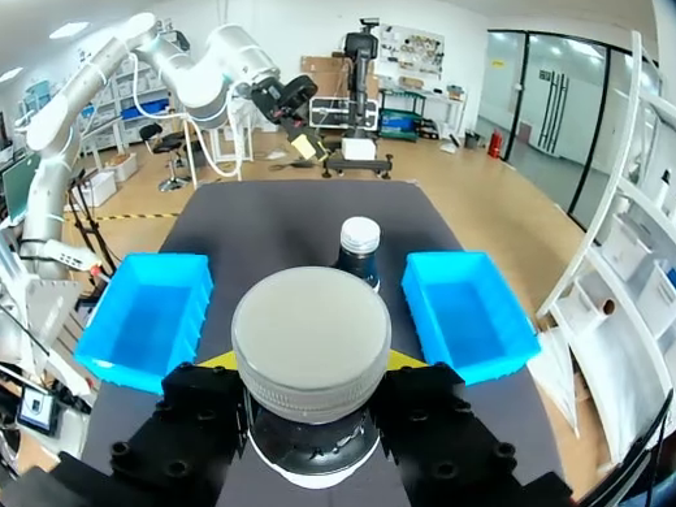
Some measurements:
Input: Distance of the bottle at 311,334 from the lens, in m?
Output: Roughly 0.07 m.
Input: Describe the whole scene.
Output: This is a bright robotics lab with a grey table in the middle, where a black gripper holds a white-capped bottle near a second bottle and two blue bins. A white robot arm reaches in from the left, and white shelves stand on the right. In the background there are glass doors, a red fire extinguisher and various pieces of equipment.
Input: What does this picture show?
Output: A gripper holds a dark bottle with a white lid above a grey table in a lab, with two blue bins and another bottle on the table.
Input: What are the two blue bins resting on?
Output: A dark grey table
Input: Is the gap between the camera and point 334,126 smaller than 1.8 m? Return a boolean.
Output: False
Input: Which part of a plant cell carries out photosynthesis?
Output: The chloroplast
